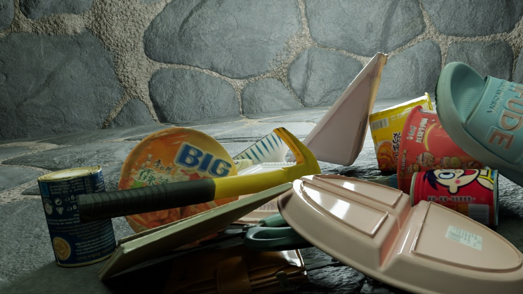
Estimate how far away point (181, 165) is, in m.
0.573
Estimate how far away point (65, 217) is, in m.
0.553
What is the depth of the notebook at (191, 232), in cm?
46.0
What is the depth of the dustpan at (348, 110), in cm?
91.9
